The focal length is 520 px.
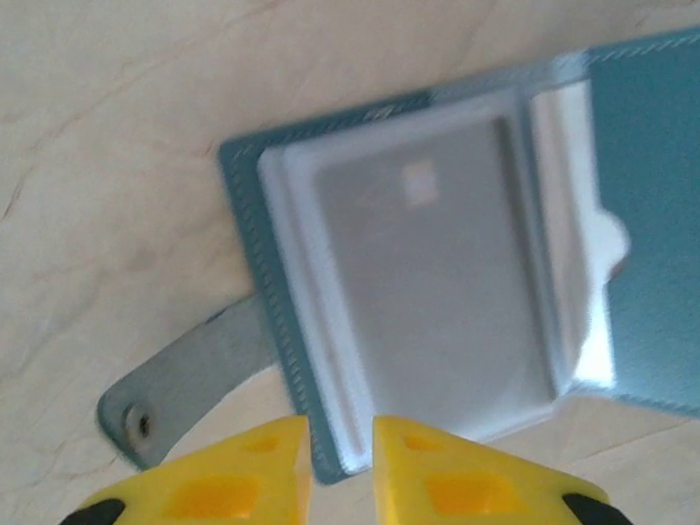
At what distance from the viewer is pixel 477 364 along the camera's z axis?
150 mm

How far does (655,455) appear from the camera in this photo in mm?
191

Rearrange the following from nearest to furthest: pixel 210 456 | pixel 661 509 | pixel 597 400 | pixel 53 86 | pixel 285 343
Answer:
pixel 210 456, pixel 53 86, pixel 285 343, pixel 597 400, pixel 661 509

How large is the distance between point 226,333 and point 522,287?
82mm

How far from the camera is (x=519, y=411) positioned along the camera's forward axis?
15.7 centimetres

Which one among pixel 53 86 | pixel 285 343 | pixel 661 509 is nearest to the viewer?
pixel 53 86

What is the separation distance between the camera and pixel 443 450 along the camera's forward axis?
77 millimetres

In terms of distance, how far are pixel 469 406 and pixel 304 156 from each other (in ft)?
0.282

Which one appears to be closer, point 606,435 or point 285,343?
point 285,343

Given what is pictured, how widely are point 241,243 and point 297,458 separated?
6.9 cm

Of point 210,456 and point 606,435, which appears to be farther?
point 606,435

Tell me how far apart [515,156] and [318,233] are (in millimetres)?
56

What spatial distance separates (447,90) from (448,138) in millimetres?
15

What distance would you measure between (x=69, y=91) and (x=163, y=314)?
0.192 feet

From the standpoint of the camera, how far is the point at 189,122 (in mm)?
125

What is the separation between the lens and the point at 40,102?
0.116 metres

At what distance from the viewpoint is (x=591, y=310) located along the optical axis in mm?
151

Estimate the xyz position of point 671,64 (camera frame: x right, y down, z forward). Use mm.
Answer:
(73, -45, 116)

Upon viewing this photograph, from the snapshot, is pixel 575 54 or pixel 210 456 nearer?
pixel 210 456

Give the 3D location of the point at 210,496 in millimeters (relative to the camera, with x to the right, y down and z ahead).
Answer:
(-19, 33, 73)

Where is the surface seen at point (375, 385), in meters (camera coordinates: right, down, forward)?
(0.007, 0.034, 0.145)

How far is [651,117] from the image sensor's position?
0.123 m

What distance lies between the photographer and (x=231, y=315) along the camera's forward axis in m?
0.139
